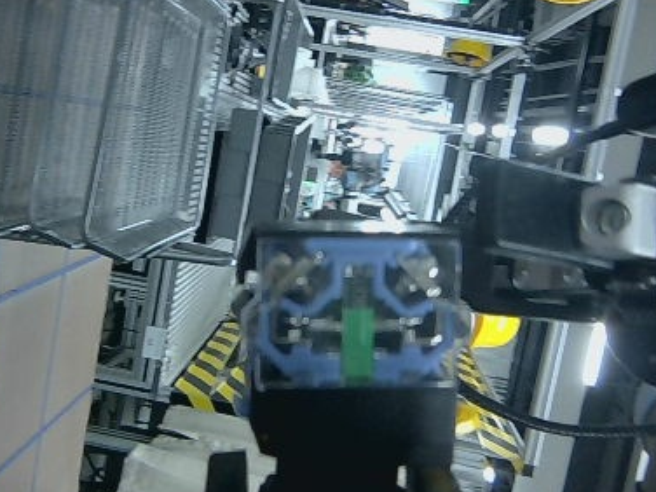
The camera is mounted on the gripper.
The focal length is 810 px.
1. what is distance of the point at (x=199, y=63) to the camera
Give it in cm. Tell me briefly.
Roughly 99.7 centimeters.
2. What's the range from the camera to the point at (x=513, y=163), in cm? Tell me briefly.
Somewhere near 19.0 centimeters.
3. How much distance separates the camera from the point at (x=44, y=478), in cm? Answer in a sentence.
The camera is 120.3 centimeters from the point at (x=44, y=478).
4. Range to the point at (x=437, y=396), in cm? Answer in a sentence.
The point at (x=437, y=396) sits about 13.7 centimeters away.
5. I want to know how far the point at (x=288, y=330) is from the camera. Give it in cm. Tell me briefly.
Depth: 13.2 centimeters.
